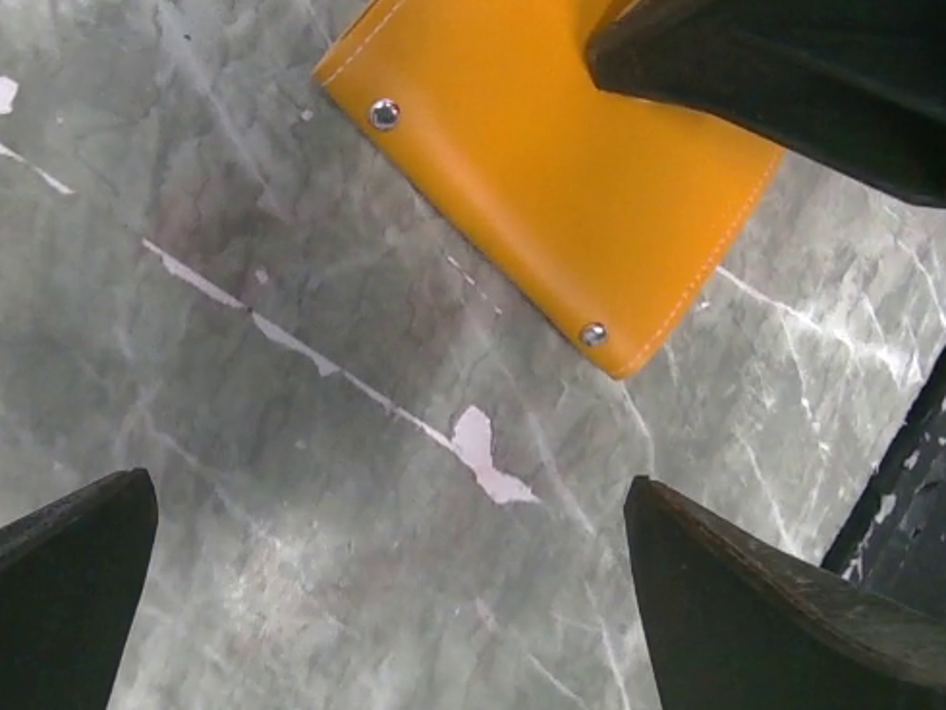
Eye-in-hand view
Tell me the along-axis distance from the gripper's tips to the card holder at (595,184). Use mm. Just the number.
83
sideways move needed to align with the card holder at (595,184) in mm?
right 46
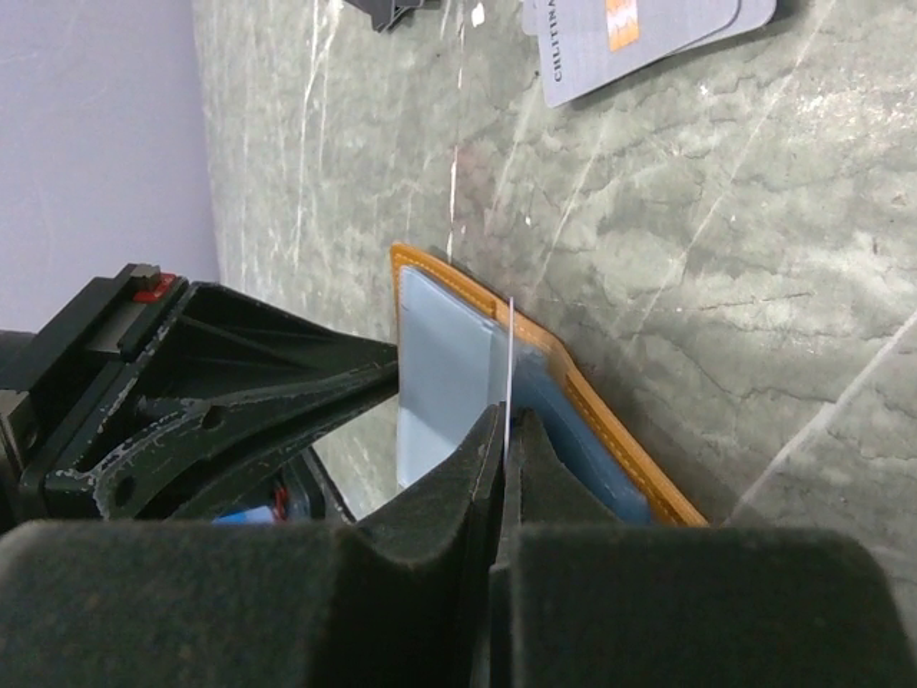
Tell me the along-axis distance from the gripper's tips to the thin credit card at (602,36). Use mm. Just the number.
47
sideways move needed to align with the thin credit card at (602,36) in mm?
right 19
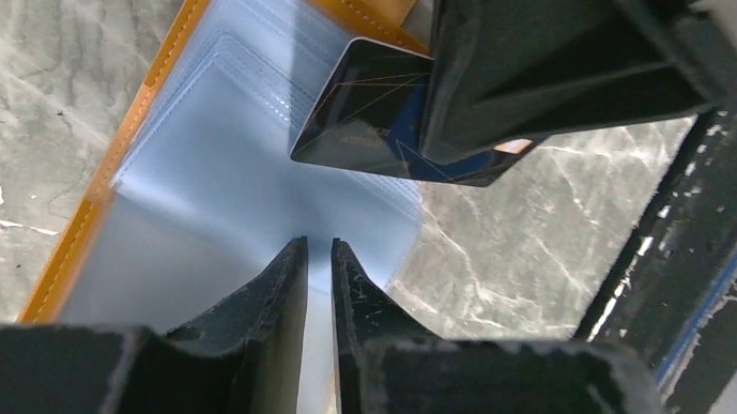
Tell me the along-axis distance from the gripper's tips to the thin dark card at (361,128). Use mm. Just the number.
27
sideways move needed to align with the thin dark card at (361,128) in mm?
right 13
